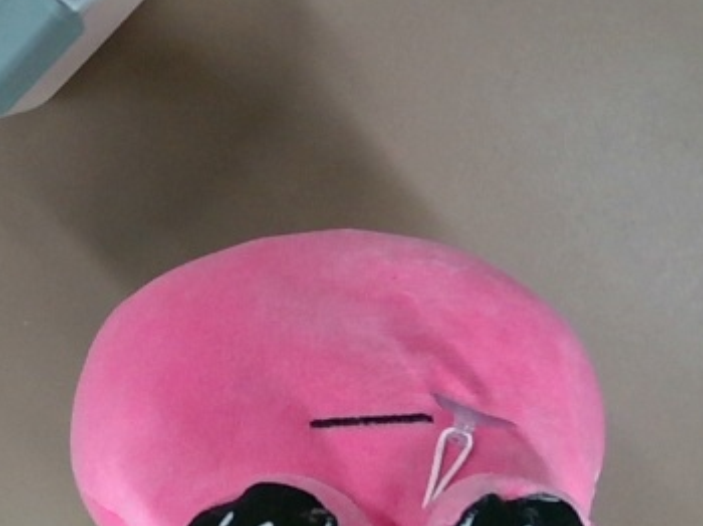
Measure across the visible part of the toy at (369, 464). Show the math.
True span ≈ 15.4 cm
Opposite edges: (72, 410), (592, 505)
Span in pixels = √((592 - 72)² + (505 - 410)²) = 529 px
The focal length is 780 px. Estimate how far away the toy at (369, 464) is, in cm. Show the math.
Depth = focal length · true span / span in pixels = 780 · 15.4 / 529 = 22.7 cm
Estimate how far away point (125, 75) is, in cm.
50.2
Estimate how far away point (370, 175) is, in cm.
50.0
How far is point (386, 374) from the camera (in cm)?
21.6
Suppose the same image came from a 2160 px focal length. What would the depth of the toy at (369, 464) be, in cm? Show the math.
Depth = focal length · true span / span in pixels = 2160 · 15.4 / 529 = 62.9 cm
